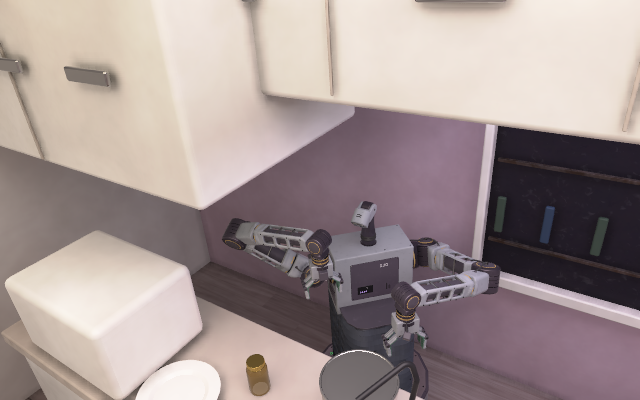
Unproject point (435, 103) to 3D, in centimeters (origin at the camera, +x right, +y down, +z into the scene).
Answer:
(25.7, -21.5, 105.0)

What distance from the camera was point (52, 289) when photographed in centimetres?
161.4

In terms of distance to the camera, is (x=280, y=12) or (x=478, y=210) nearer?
(x=280, y=12)

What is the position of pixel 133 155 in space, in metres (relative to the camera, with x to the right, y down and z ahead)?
(-0.507, -0.121, 1.285)

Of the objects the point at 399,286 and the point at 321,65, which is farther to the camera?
the point at 399,286

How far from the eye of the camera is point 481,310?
8.359ft

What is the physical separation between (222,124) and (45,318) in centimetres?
96.2

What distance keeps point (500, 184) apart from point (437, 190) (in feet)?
1.197

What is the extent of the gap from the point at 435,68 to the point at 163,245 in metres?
2.793

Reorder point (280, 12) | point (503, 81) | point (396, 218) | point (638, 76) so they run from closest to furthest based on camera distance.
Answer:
point (638, 76), point (503, 81), point (280, 12), point (396, 218)

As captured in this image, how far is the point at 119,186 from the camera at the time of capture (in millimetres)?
2966

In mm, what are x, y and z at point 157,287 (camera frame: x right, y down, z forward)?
(-549, 296, 1596)

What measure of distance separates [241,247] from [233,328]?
0.315 meters

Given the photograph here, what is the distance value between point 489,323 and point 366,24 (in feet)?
6.591

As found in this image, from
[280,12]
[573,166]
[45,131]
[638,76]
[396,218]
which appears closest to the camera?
[638,76]

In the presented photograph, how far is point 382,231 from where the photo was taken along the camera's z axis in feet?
6.782

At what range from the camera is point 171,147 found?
1174 millimetres

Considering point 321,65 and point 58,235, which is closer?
point 321,65

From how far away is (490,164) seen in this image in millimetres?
2001

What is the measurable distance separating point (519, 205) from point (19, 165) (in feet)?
8.071

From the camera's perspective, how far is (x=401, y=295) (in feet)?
4.930

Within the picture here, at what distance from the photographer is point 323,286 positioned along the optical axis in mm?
3188

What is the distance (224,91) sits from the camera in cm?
120.0
